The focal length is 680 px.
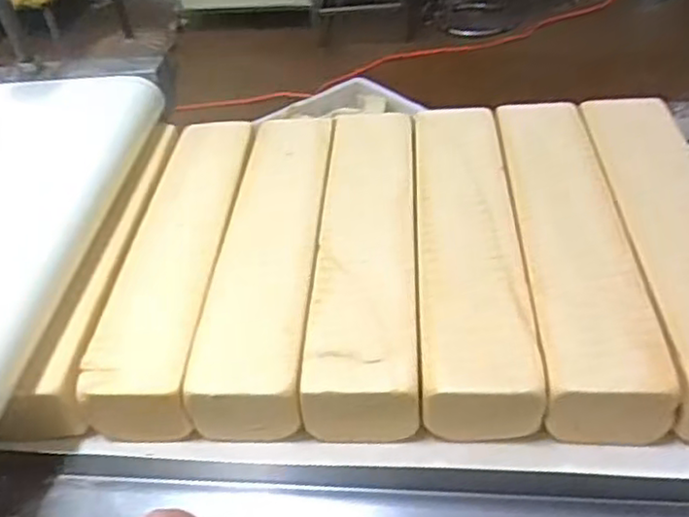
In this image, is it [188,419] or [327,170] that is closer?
[188,419]

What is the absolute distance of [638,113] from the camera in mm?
639

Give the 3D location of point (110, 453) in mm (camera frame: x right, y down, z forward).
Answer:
(-162, 135, 461)

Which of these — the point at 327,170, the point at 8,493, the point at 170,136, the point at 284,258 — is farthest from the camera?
the point at 170,136

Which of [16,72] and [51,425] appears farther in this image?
[16,72]

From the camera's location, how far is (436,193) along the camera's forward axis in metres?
0.578

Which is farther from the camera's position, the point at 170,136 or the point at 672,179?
the point at 170,136

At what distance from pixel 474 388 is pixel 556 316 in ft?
0.283

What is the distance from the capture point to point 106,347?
1.546 ft

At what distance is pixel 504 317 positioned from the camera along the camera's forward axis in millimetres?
463

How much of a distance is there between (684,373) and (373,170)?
0.309m

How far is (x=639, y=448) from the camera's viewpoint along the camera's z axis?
436mm

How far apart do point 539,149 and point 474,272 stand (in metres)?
0.169

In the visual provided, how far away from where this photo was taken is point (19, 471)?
1.492 ft

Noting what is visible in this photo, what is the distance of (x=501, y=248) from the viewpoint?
0.517 meters

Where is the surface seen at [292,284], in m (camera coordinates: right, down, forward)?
(-0.039, 0.019, 0.503)

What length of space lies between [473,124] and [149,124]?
1.087 feet

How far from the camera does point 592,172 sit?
57.7 cm

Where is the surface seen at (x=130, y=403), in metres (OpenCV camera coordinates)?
(-0.142, 0.096, 0.443)

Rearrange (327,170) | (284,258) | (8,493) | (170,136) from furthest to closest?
(170,136) → (327,170) → (284,258) → (8,493)

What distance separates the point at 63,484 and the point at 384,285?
257mm

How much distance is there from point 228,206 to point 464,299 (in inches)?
9.10

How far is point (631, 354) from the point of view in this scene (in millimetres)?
426
